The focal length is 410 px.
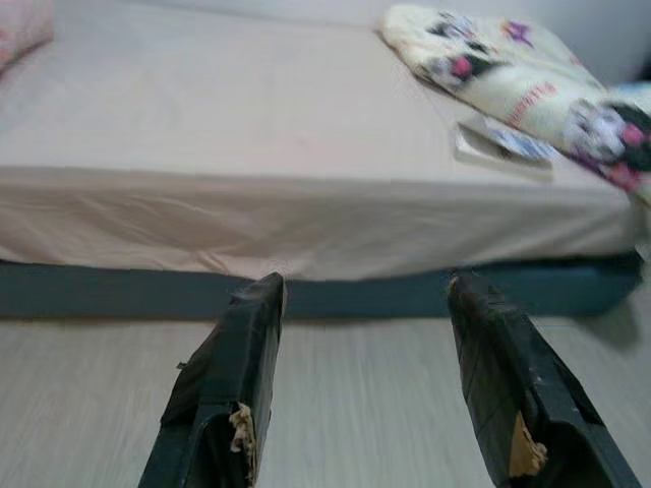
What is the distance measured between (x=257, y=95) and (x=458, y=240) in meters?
0.523

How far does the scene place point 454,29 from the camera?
1.233m

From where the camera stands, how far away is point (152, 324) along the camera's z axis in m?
0.952

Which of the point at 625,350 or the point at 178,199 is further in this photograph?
the point at 625,350

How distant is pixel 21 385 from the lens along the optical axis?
81.9 centimetres

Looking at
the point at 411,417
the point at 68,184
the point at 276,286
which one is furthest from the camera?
the point at 411,417

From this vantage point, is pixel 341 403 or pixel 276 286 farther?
pixel 341 403

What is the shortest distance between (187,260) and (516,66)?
82.1 cm

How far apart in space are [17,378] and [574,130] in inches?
48.53

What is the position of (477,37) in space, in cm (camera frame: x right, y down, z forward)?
(45.1, -60.1, 123.3)

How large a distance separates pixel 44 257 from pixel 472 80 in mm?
960

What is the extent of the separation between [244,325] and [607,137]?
94.5 centimetres

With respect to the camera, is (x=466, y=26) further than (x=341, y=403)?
Yes

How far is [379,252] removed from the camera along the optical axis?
81.3cm

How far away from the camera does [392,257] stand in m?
0.824

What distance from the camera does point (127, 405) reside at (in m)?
0.815

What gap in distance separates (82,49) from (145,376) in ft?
2.516

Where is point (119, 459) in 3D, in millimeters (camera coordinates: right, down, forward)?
(-373, 397, 742)

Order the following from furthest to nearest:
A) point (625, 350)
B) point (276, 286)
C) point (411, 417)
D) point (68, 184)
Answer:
1. point (625, 350)
2. point (411, 417)
3. point (68, 184)
4. point (276, 286)

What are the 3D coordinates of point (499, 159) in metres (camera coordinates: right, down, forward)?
(0.337, -0.154, 0.803)

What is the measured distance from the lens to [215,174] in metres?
0.696

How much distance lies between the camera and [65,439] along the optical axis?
757mm

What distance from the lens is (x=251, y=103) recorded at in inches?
34.41
